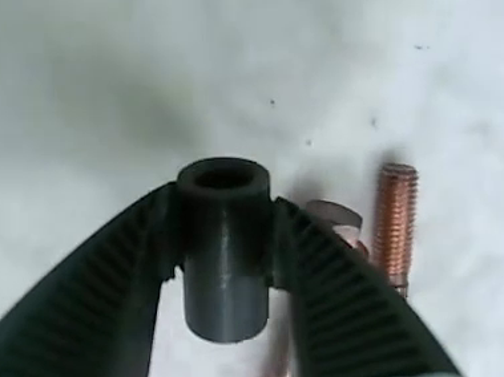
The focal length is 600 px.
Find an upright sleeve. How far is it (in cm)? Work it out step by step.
Pixel: (224, 282)
Opposite edges: (224, 157), (228, 343)
Size in pixels = sqrt((228 - 224)^2 + (343 - 157)^2) = 186 px
True size ≈ 4.2 cm
Depth = focal length * true size / size in pixels = 600 * 4.2 / 186 = 13.5 cm
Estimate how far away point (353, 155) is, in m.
0.16
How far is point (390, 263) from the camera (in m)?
0.16
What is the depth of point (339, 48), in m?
0.15
